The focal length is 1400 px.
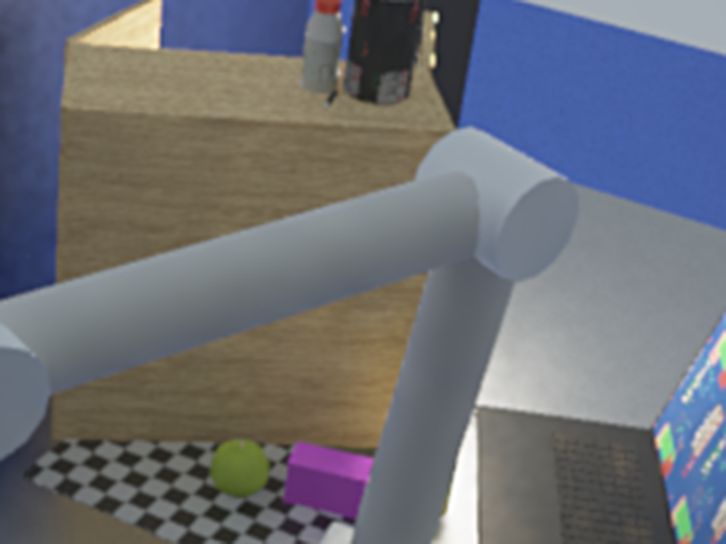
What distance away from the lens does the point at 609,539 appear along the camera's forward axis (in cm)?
167.5

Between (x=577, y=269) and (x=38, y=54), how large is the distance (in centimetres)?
92.5

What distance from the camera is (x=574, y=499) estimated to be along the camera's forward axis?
1.73 m

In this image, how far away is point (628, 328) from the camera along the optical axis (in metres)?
2.14

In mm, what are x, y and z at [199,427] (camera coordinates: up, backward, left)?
(-194, -1742, 203)

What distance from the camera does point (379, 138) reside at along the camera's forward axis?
157.4cm

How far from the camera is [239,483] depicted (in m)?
1.63

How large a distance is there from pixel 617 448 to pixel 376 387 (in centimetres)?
34.0

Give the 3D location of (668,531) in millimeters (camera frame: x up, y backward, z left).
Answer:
(-314, -1704, -369)

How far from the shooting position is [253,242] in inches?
40.49

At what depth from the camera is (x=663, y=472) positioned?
1796mm

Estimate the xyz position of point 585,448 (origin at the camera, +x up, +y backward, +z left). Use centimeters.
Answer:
(-23.0, -183.0, -28.9)

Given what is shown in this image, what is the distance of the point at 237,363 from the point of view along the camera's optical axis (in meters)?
1.70

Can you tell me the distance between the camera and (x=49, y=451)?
1699 millimetres
